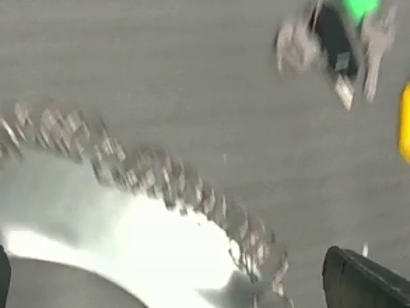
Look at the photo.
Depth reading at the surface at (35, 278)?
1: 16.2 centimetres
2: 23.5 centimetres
2
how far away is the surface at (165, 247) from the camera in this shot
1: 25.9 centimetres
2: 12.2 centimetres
1
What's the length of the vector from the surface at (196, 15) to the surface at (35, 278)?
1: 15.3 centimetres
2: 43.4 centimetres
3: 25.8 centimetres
1
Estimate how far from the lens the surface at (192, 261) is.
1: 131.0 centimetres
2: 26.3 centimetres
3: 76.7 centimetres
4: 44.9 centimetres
2
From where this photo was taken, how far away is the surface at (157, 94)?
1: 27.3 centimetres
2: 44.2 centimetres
1
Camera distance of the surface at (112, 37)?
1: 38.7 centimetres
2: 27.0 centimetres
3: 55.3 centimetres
2
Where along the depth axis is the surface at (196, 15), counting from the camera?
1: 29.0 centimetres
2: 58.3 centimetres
1
